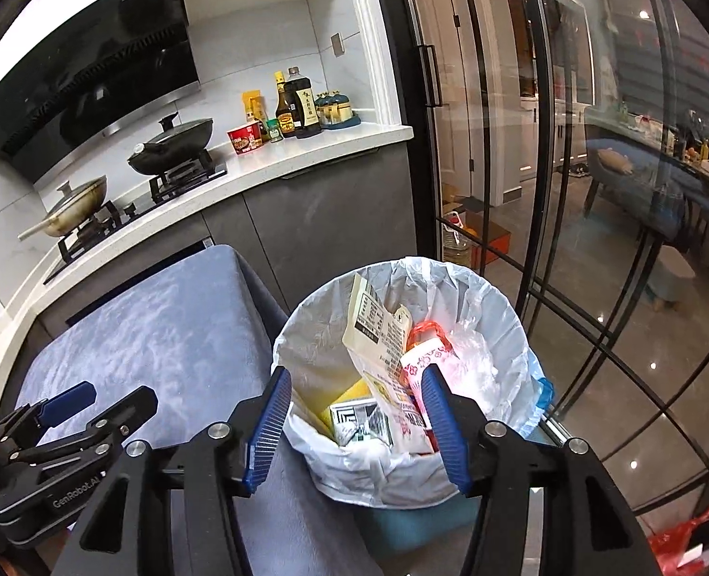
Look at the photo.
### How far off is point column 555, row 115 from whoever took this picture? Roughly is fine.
About 40 centimeters from the camera.

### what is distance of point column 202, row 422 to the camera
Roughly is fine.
It's roughly 23 centimeters from the lens.

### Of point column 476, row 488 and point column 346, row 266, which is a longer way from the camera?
Point column 346, row 266 lies farther out.

